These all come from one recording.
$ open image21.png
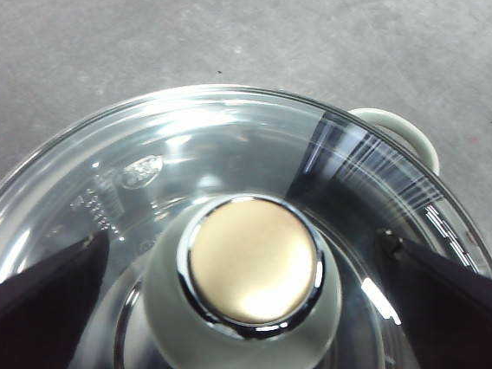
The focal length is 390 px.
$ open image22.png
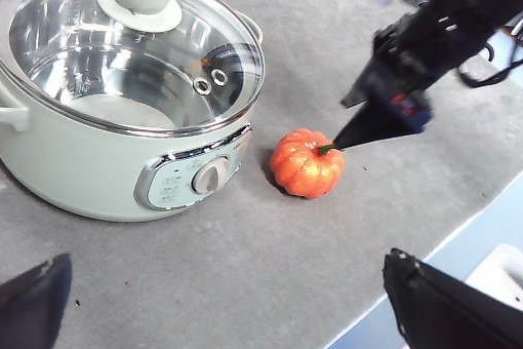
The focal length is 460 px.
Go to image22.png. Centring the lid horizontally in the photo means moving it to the right.
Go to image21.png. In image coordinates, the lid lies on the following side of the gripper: left.
